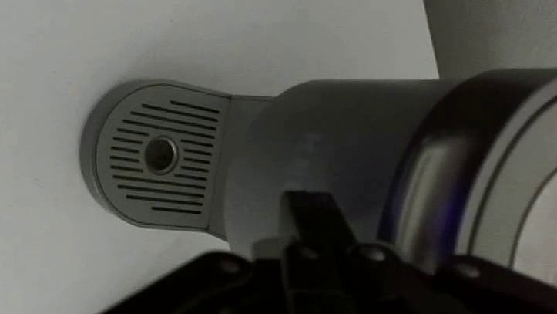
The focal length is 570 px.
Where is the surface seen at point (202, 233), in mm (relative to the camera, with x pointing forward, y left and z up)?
(473, 65, -65)

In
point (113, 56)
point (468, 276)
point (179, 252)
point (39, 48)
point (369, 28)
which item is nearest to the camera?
point (468, 276)

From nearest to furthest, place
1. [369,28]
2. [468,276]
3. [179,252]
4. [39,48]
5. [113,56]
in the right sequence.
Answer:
[468,276] → [39,48] → [113,56] → [179,252] → [369,28]

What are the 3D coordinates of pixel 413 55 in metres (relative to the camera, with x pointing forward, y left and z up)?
(0.603, -0.137, 0.104)

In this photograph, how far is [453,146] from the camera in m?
0.173

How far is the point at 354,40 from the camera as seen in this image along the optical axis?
1.812 feet

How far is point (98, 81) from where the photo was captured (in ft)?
1.322

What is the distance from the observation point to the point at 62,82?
387mm

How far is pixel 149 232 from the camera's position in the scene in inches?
17.43

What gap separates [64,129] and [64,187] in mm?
42

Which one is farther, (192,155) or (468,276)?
(192,155)

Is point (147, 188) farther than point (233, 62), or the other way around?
point (233, 62)

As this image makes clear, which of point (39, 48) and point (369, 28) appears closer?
point (39, 48)

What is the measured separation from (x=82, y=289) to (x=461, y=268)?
1.153 feet

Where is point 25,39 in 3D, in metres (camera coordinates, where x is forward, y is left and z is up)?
(0.369, 0.172, 0.080)

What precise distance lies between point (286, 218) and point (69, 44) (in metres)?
0.290

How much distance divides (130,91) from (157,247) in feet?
0.427

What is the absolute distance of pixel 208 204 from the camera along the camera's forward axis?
444 millimetres

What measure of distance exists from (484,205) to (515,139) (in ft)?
0.071

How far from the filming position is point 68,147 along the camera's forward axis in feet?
1.296

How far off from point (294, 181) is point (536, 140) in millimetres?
85

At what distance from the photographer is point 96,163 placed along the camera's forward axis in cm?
38.4

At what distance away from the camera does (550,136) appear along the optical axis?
0.178 meters
